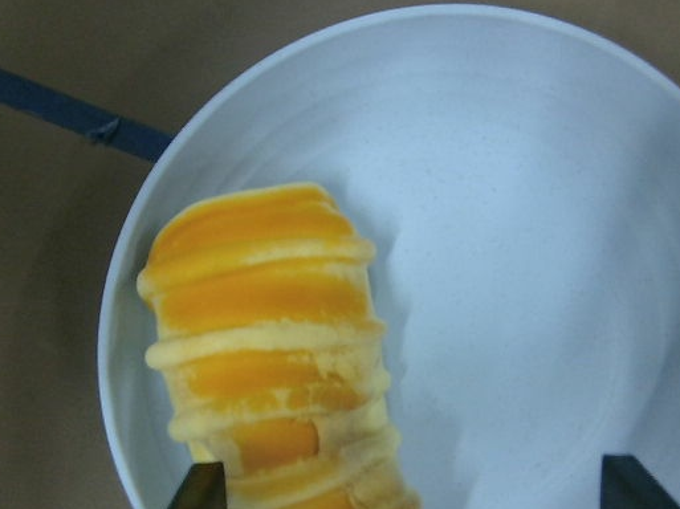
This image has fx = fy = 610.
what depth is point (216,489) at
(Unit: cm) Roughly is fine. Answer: ~14 cm.
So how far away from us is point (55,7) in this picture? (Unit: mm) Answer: ~195 mm.
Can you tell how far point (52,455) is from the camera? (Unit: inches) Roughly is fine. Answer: ~8 in.
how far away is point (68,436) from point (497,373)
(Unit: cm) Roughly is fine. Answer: ~14 cm.
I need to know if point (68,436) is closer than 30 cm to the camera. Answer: Yes.
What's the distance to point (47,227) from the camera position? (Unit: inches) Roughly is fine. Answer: ~8 in.
